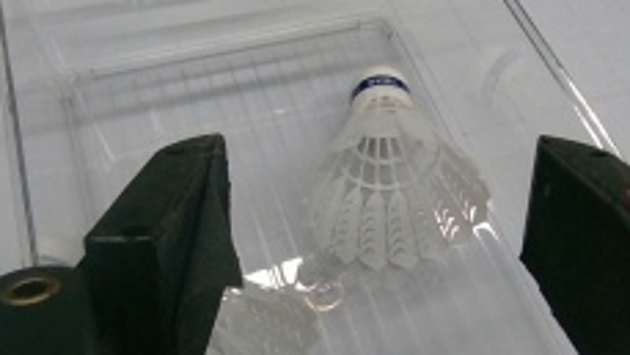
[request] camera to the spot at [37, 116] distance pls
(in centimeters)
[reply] Approx. 25.3 cm.
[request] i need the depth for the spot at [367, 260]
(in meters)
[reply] Approx. 0.227 m.
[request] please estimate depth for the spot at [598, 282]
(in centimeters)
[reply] Approx. 8.7 cm.
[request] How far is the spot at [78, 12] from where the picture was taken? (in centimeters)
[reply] Approx. 28.5 cm.
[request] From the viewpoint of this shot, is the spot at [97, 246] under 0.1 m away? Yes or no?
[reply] Yes.
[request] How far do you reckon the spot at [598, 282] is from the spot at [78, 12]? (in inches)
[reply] Approx. 10.4 in.
